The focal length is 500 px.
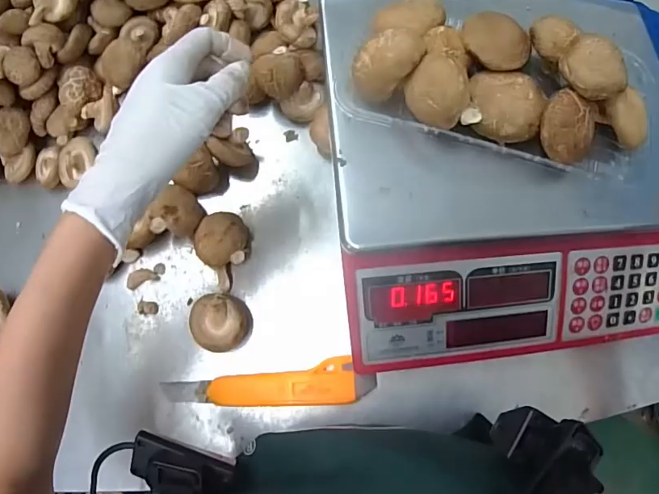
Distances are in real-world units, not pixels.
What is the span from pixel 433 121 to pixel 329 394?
0.754ft

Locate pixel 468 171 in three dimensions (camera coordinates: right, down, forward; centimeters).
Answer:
(9.5, -5.3, 32.9)

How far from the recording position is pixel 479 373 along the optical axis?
0.41 meters

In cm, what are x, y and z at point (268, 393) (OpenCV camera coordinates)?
(-5.1, 11.9, 39.2)

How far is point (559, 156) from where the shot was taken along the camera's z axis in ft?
1.00

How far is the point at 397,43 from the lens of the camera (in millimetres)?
299

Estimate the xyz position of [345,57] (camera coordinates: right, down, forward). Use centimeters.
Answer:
(1.0, -14.1, 34.9)

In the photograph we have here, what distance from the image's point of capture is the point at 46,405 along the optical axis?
25.3 centimetres

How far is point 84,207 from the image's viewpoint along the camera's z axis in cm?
24.3

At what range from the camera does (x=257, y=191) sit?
17.75 inches

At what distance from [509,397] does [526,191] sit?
19.0cm

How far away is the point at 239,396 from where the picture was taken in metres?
0.40

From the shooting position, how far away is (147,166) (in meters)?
0.25

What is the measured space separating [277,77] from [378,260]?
0.19m

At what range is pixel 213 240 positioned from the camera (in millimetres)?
413
